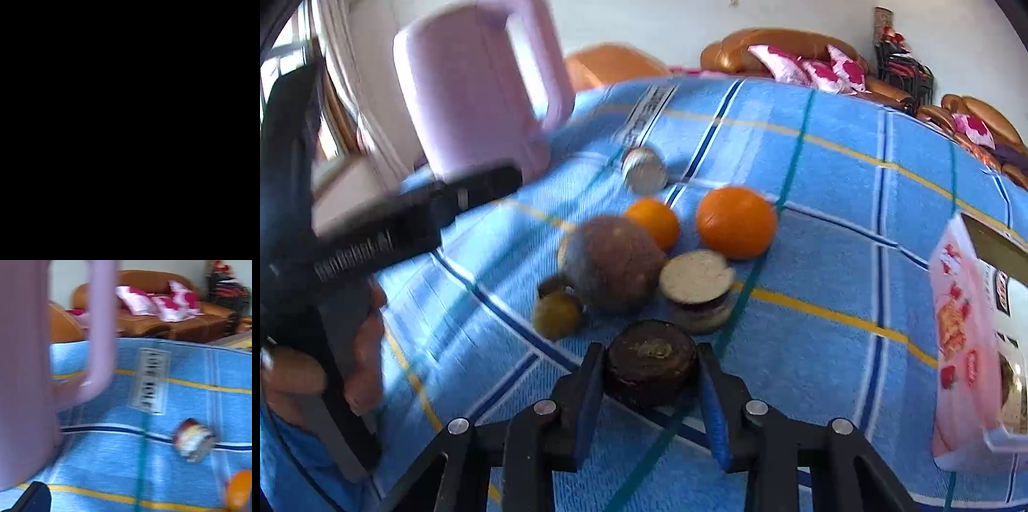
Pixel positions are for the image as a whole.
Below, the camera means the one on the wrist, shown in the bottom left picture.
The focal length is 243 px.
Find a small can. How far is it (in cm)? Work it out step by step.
Location: (194, 438)
Edges: (180, 455), (205, 425)
Size in pixels = √((205 − 180)² + (455 − 425)²) = 39 px
Actual size ≈ 3.6 cm
Depth = focal length × actual size / size in pixels = 243 × 3.6 / 39 = 22.4 cm
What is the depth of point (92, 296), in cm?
16.0
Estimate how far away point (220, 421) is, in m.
0.263
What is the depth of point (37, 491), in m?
0.096
